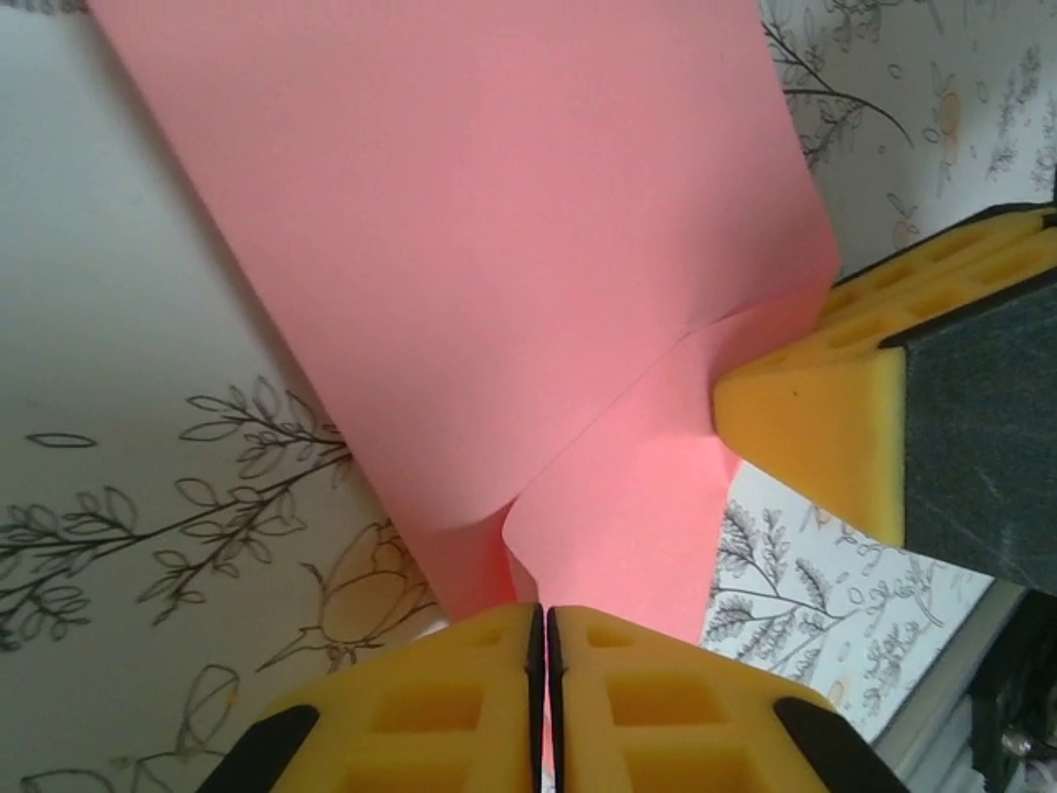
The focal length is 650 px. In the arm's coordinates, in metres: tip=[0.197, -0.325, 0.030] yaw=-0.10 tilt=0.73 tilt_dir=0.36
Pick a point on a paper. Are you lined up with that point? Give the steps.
Paper: pixel (496, 248)
Spot straight below the gripper: (488, 597)
Offset right in the picture ≈ 0.002 m
Offset up in the picture ≈ 0.056 m
Picture right, in the arm's axes = (cos(yaw), sin(yaw)) = (cos(-0.10), sin(-0.10)) = (0.995, -0.100)
Picture up, in the arm's axes = (-sin(yaw), cos(yaw)) = (0.100, 0.995)
Move = offset right * picture right + offset up * picture up = 0.002 * (0.995, -0.100) + 0.056 * (0.100, 0.995) = (0.008, 0.056) m
Goal = tip + move = (0.197, -0.325) + (0.008, 0.056) = (0.205, -0.269) m
Distance to move = sqrt(0.008^2 + 0.056^2) = 0.057 m
Lined up (within 0.02 m)? 0.057 >= 0.02, so no
